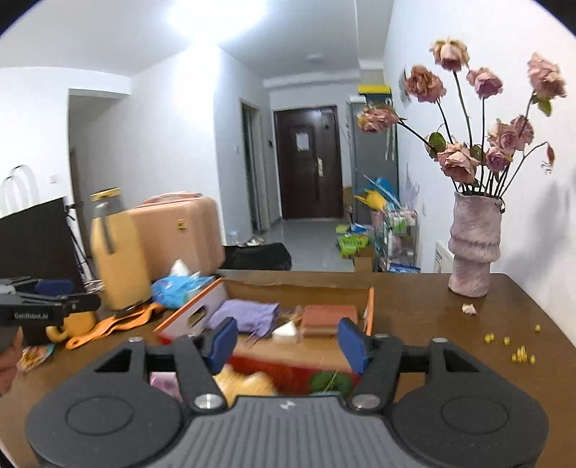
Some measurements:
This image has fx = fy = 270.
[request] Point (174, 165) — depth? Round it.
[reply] About 9 feet.
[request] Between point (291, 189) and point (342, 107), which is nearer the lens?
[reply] point (342, 107)
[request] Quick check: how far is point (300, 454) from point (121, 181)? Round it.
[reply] It's about 13 feet.
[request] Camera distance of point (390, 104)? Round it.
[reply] Roughly 8 feet.
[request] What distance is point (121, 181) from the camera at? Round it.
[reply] 10 feet from the camera.
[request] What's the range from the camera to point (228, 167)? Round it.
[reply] Looks like 10 feet.
